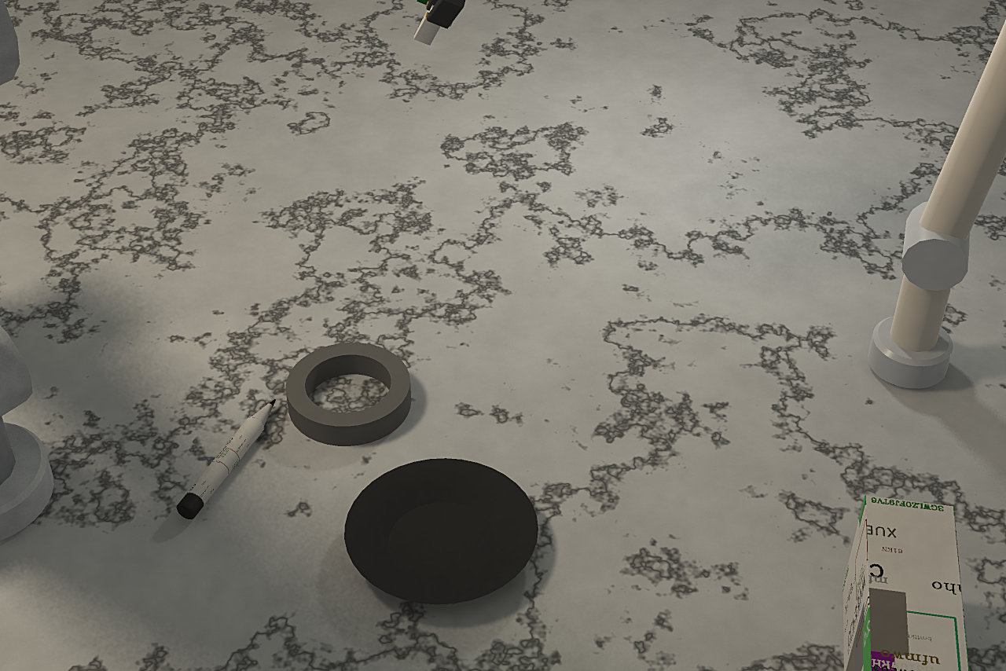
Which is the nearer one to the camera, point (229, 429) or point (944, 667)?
point (944, 667)

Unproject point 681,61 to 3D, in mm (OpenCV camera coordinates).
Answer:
(217, -333, 1739)

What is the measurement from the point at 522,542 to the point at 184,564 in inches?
10.60

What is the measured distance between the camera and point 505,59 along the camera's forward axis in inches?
68.60

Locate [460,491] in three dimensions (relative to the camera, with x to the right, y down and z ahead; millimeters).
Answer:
(-35, 129, 1185)

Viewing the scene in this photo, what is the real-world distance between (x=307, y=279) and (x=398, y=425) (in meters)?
0.232

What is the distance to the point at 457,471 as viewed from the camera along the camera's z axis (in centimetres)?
119.2

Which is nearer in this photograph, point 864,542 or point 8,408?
point 864,542

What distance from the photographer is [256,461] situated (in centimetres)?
122.3

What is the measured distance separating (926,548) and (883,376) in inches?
12.09

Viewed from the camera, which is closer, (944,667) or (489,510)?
(944,667)

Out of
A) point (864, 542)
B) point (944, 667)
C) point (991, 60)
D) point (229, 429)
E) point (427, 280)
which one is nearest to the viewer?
point (944, 667)

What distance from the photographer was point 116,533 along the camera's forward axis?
3.809 feet

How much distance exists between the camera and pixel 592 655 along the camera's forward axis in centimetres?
107.1

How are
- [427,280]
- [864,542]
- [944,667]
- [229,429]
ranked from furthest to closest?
[427,280] → [229,429] → [864,542] → [944,667]

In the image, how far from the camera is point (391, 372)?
1275 millimetres

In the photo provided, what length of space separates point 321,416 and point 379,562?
162 mm

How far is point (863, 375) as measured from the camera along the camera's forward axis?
4.295ft

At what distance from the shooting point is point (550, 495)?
3.919ft

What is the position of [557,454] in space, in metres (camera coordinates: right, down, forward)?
(0.047, 0.102, 1.231)

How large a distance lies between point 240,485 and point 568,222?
1.552ft

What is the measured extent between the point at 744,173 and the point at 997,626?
62.3cm

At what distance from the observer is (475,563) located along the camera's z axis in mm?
1133
